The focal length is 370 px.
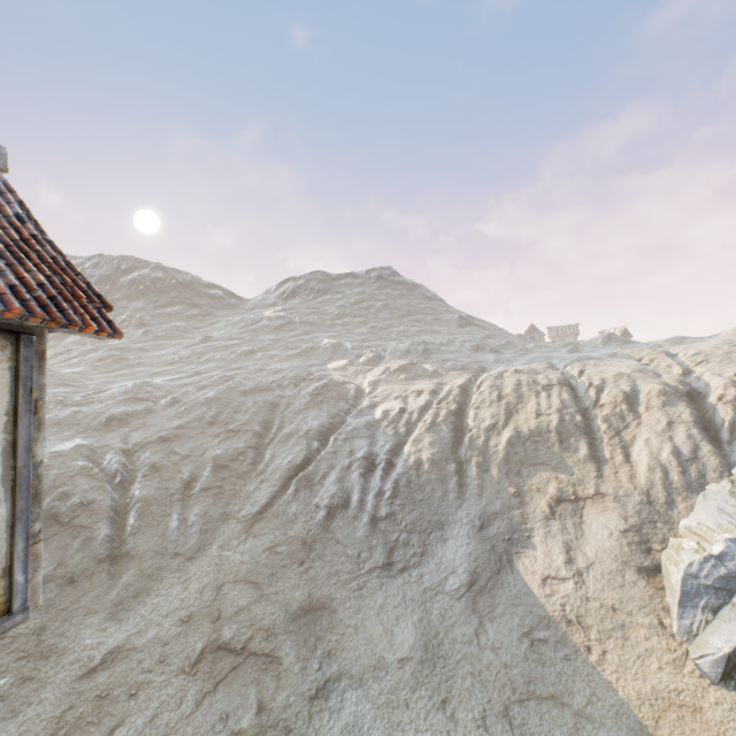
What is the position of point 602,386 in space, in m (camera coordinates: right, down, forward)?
(19.71, 1.60, 31.00)

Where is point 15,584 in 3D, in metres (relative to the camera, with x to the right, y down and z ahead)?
(-3.44, 2.11, 3.59)

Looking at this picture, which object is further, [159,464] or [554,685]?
[159,464]

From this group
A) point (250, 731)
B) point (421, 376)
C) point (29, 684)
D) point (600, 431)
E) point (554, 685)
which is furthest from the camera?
point (421, 376)

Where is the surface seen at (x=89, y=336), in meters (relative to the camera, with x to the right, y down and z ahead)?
(-3.33, -0.38, 4.39)

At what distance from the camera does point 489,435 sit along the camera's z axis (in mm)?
28062

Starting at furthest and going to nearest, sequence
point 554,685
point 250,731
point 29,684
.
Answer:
1. point 29,684
2. point 554,685
3. point 250,731

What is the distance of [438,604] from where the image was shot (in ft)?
54.0

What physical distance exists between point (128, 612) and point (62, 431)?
20671mm

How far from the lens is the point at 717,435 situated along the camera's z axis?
76.1 ft

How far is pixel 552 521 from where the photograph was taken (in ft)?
65.5

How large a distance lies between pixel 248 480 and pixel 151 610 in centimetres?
1002

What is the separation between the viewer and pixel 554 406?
2948cm

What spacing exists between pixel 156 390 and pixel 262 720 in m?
36.0

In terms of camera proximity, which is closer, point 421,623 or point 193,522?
point 421,623

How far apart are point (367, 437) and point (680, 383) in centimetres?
2504

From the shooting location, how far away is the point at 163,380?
150 ft

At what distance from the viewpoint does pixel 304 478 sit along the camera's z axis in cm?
2481

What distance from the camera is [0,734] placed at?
12.3 m

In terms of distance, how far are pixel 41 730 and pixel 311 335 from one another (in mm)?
61258

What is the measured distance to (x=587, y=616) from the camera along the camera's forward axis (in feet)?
48.7

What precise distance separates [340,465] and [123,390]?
2840cm
